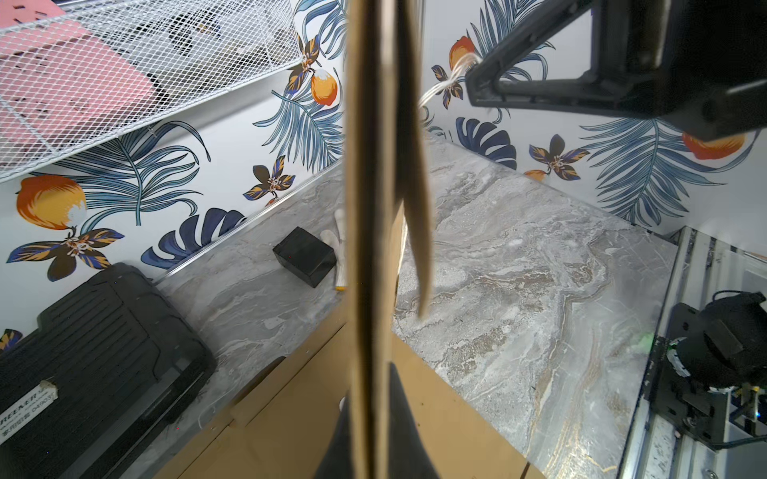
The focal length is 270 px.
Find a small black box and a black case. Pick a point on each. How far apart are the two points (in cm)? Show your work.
Small black box: pixel (305, 255), depth ≈ 51.3 cm
Black case: pixel (129, 365), depth ≈ 36.2 cm
Offset in the image plane ≈ 23.2 cm
Depth offset = 51.3 − 36.2 = 15.1 cm
Distance = √(offset in the image plane² + depth offset²) = √(23.2² + 15.1²) = 27.7 cm
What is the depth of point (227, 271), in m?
0.543
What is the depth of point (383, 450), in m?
0.064
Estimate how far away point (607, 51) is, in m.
0.118
